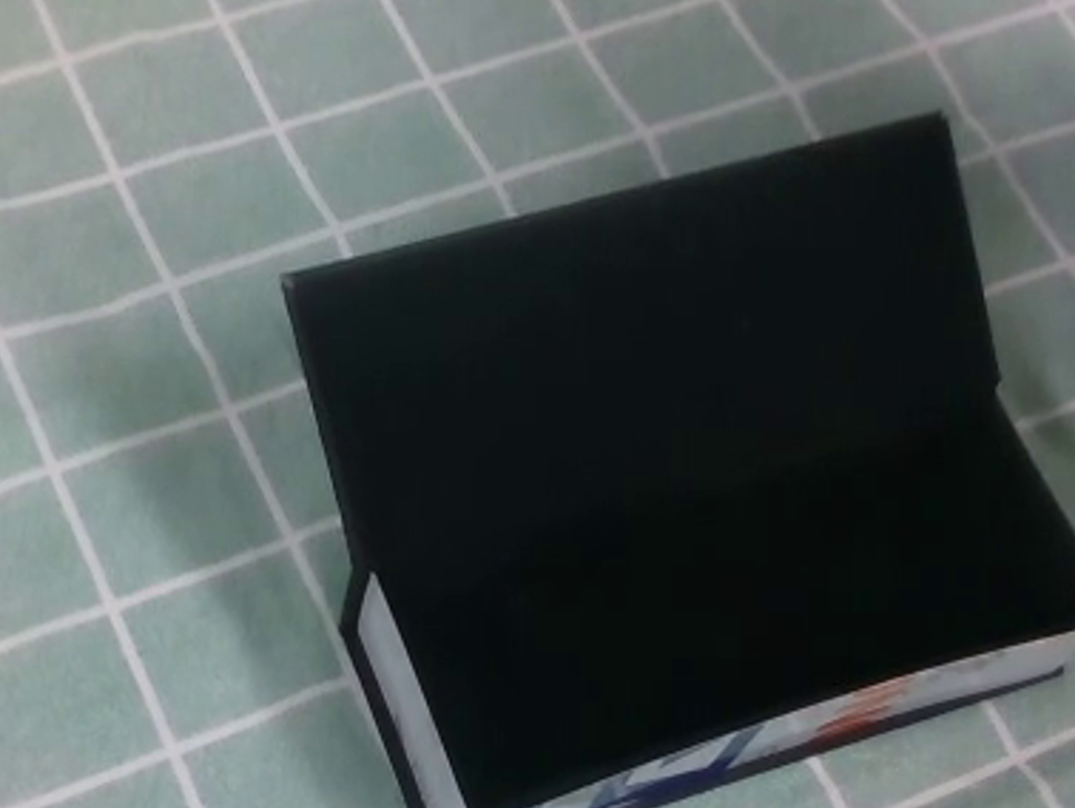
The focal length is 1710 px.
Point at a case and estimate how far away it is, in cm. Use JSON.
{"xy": [698, 507], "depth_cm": 38.7}
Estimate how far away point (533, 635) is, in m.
0.38
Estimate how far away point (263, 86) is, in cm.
49.3
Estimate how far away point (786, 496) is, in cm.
39.1
